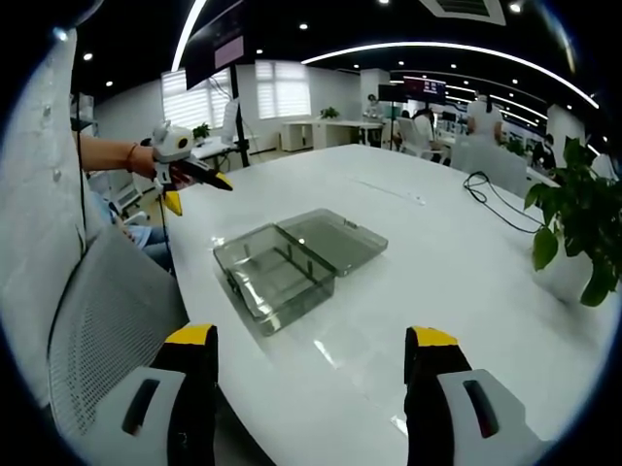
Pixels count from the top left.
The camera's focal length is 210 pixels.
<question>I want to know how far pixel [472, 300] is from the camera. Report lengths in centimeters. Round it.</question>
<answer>23</answer>
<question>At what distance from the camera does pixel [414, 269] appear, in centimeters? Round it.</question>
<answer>30</answer>
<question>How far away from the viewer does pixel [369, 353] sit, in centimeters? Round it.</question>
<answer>20</answer>
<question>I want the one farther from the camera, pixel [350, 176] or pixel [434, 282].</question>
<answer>pixel [350, 176]</answer>
